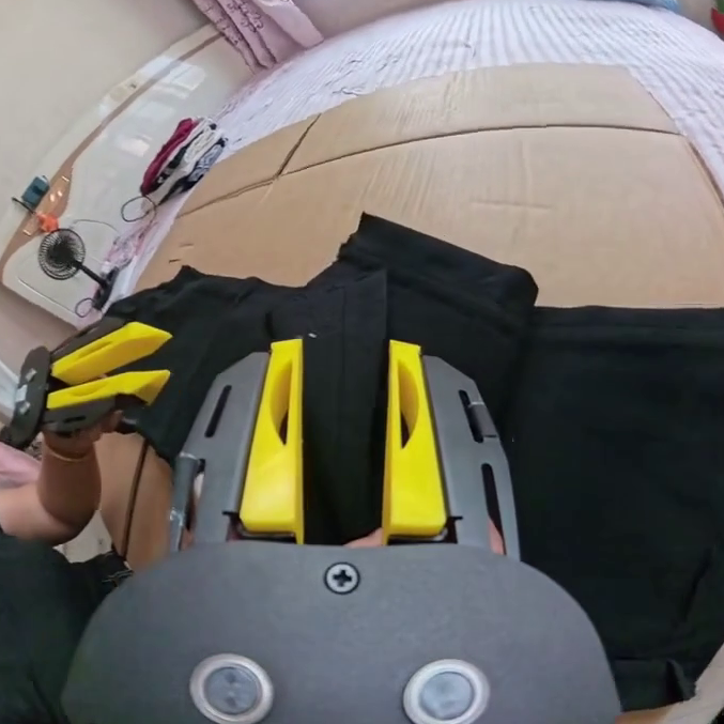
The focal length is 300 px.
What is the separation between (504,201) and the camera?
30.9 centimetres

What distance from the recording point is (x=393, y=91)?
1.836 feet

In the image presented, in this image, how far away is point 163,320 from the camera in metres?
0.539

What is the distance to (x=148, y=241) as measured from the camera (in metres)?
1.022

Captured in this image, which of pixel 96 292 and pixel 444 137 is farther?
pixel 96 292

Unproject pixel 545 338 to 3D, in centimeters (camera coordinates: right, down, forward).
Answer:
(15.4, -1.8, 22.6)

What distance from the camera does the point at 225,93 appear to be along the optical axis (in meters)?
1.566

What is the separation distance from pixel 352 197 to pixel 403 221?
0.131 metres

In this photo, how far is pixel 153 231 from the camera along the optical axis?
3.410 ft

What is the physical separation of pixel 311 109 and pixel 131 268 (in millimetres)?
950

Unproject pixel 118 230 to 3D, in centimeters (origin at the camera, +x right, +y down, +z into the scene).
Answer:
(-138.2, -73.9, 124.5)

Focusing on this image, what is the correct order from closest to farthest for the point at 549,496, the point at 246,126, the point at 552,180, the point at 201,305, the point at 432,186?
the point at 549,496 → the point at 552,180 → the point at 432,186 → the point at 201,305 → the point at 246,126

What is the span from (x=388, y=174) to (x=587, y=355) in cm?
39.3

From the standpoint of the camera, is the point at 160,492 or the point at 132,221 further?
the point at 132,221

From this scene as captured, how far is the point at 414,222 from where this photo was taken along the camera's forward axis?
0.359 meters

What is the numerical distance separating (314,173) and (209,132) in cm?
104.0

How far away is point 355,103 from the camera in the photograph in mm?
616

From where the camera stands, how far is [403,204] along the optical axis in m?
0.382

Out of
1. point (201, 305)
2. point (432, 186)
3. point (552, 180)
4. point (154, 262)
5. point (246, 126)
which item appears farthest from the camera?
point (246, 126)

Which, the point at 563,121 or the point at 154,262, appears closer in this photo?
the point at 563,121

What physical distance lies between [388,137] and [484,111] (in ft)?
0.614

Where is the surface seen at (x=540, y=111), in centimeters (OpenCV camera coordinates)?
(30.4, -40.2, 33.8)

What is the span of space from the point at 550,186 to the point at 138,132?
221.9 cm
